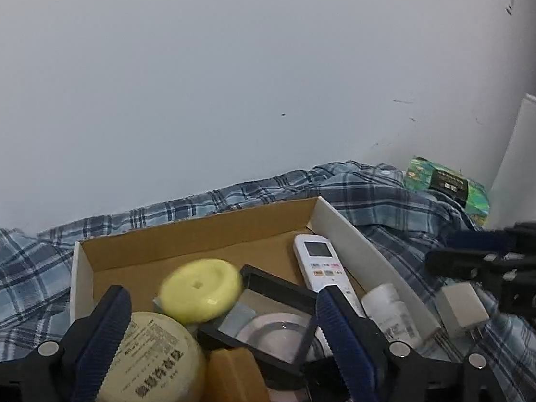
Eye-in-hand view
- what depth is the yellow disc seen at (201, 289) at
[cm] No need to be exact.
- 19 centimeters
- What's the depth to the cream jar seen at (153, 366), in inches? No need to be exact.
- 5 inches
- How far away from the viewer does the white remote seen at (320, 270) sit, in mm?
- 241 millimeters
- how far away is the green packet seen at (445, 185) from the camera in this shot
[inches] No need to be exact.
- 12 inches
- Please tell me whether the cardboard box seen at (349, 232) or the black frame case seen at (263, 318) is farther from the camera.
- the cardboard box
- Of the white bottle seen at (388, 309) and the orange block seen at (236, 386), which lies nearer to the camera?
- the orange block
